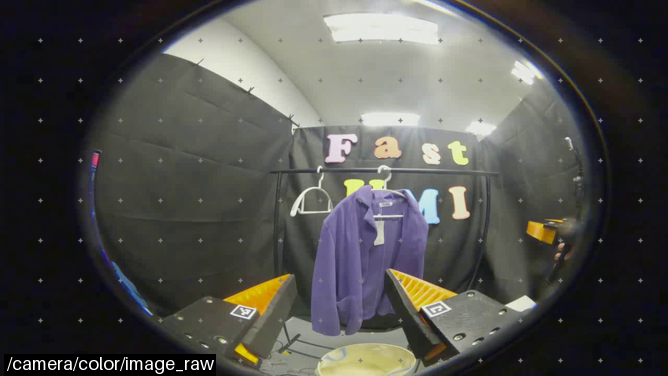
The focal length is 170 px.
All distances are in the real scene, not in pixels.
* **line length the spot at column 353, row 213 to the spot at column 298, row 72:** 8.2 ft.
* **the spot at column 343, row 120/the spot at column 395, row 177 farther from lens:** The spot at column 343, row 120.
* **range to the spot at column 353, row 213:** 1.6 ft.
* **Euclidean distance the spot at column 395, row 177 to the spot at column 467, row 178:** 2.3 ft.
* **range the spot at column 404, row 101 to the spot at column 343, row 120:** 4.8 ft.
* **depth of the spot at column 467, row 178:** 3.7 ft.
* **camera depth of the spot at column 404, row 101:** 7.9 ft.
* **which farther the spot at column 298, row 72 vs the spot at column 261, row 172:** The spot at column 298, row 72.
